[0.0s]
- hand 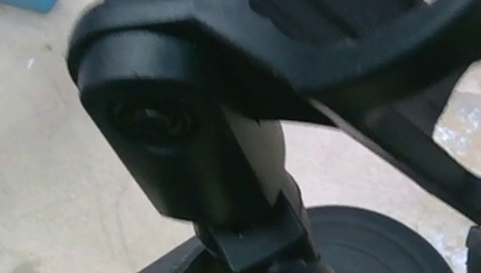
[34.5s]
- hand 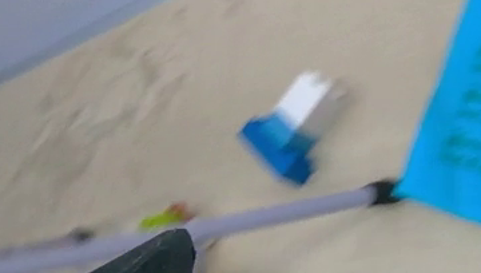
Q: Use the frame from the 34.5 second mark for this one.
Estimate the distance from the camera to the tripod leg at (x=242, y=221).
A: 37.7 centimeters
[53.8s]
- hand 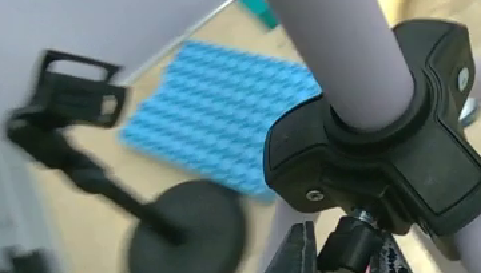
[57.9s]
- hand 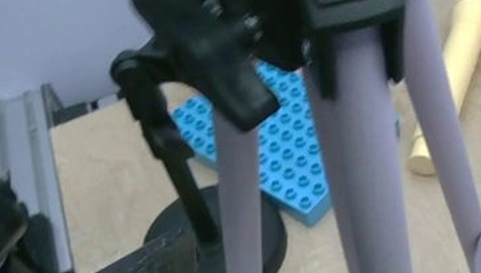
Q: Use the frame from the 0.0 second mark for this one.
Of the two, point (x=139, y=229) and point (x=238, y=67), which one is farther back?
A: Point (x=139, y=229)
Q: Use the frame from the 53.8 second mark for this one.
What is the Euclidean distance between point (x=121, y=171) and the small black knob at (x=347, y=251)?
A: 49.6 centimeters
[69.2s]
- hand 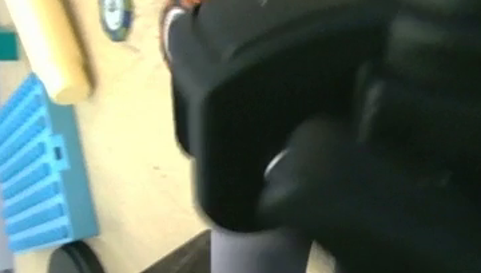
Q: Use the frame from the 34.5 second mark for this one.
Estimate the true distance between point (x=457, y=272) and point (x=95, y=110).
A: 46.1 centimeters
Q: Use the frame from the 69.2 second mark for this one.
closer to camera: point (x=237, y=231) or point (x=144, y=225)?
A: Point (x=237, y=231)
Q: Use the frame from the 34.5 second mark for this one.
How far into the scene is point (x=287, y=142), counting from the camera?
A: 46.4 centimeters
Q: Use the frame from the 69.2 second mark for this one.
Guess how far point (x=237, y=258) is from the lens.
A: 7.8 centimeters
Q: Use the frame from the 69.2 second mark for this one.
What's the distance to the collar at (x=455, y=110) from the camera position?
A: 5.6 centimeters
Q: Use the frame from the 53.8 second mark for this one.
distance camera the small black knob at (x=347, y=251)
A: 11.8 centimeters
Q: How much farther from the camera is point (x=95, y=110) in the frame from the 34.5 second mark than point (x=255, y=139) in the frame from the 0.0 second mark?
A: 61.1 centimeters
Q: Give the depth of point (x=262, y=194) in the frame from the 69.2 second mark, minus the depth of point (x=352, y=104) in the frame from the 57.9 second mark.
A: -6.1 centimeters
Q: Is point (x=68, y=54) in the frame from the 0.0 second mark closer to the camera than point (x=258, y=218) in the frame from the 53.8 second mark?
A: Yes
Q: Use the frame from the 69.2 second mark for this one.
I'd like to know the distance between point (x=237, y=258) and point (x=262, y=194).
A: 1.7 centimeters
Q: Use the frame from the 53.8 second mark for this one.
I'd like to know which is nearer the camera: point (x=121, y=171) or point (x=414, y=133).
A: Point (x=414, y=133)
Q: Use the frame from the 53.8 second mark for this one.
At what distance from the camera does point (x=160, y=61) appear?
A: 67.7 centimeters
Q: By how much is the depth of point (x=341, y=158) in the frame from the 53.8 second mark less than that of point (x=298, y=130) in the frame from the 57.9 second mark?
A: 38.5 centimeters
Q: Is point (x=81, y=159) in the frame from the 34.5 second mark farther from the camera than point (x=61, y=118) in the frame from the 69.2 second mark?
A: Yes
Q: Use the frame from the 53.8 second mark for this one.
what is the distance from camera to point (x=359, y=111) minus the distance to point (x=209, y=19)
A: -54.2 centimeters
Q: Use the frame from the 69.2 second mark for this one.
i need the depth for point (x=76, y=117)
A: 44.8 centimeters
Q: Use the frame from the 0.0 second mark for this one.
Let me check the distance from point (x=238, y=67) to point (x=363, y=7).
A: 2.2 centimeters
